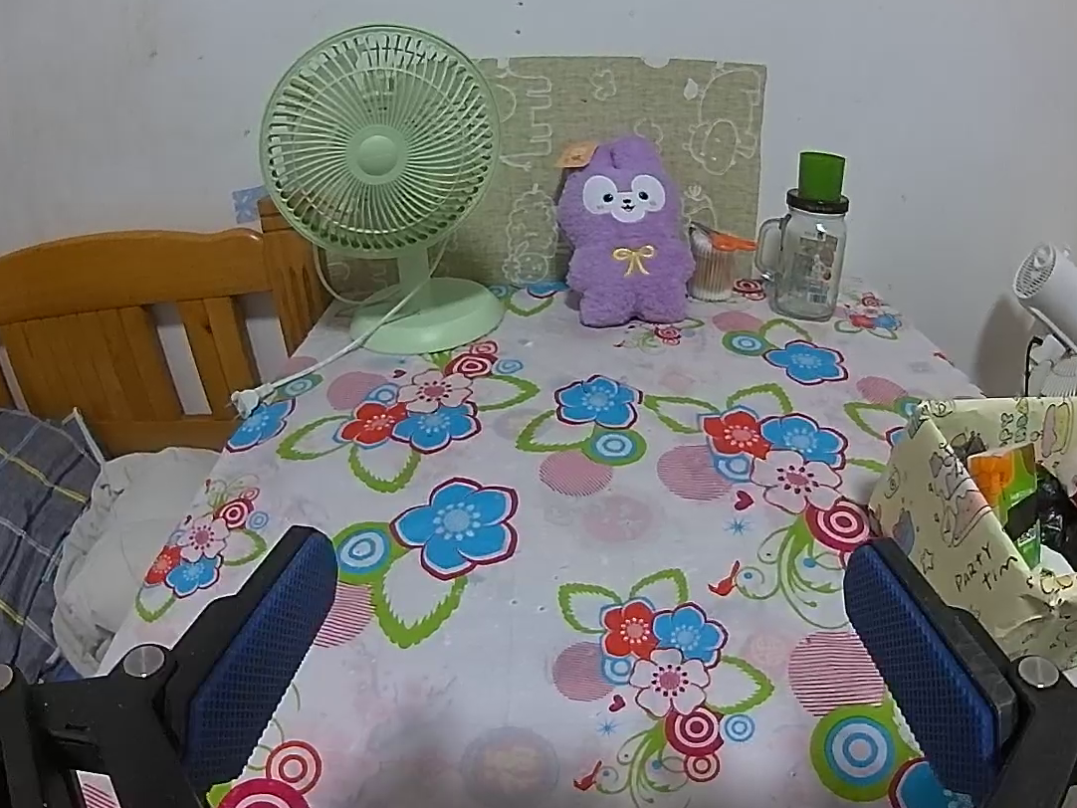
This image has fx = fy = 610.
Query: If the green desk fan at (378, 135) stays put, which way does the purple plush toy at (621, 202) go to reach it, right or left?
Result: left
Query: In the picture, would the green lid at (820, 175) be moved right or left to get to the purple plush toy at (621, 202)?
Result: left
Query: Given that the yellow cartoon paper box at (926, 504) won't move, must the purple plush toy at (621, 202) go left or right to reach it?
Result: right
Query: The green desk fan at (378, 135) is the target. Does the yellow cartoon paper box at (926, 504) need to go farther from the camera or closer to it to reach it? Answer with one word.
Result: farther
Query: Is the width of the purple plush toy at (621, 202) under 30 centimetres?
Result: yes
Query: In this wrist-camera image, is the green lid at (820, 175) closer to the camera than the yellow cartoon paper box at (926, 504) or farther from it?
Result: farther
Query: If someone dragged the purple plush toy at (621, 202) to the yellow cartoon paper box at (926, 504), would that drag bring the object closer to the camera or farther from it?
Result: closer
